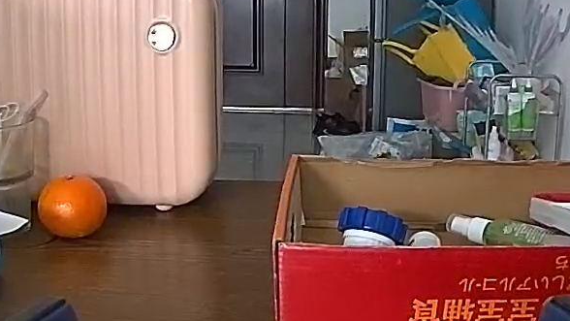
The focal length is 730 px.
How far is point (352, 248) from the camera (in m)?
0.451
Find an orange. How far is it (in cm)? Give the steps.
Position in the image: (74, 207)
Edge pixels: (72, 176), (72, 238)
Apparent size = 238 − 176 = 62 px
Real size ≈ 5.7 cm
Distance from the camera = focal length × real size ÷ apparent size = 730 × 5.7 ÷ 62 = 67.1 cm
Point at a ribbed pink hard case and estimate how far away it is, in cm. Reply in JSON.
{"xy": [111, 32], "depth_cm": 67.2}
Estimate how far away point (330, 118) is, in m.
4.655
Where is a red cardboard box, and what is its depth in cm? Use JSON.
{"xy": [461, 290], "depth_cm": 45.6}
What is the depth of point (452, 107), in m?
2.822
